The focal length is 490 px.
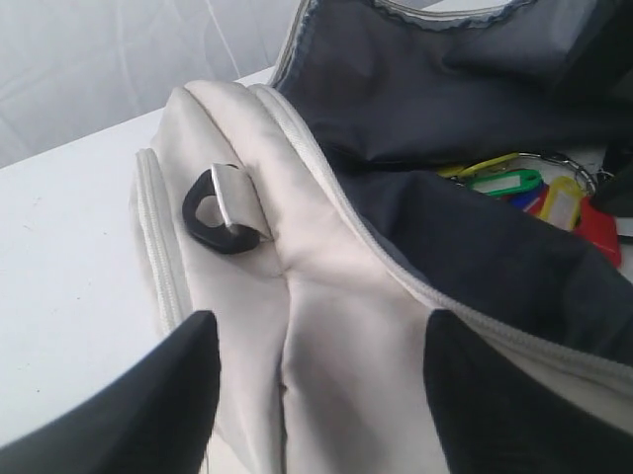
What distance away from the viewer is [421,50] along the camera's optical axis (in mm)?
407

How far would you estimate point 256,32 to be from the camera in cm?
69.3

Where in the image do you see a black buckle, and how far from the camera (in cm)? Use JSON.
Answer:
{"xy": [220, 209], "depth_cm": 20.2}

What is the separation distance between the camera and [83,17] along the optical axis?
0.60 metres

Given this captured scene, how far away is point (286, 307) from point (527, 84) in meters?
0.27

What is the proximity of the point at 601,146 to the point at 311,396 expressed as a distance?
28.8 cm

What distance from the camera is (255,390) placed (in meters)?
0.14

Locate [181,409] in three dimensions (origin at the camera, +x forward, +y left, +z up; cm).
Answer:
(9.2, 2.5, -3.6)

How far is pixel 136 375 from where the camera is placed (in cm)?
8.6

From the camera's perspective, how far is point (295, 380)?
5.54 inches

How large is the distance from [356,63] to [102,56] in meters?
0.42

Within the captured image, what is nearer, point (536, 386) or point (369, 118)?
point (536, 386)

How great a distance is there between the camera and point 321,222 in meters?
0.18

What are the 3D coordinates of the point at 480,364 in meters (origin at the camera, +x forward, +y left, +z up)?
(0.089, -0.030, -0.027)

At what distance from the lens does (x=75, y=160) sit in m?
0.58

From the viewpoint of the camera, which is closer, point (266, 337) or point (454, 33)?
point (266, 337)

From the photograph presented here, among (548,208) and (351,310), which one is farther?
(548,208)

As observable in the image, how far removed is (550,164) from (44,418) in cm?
38.9
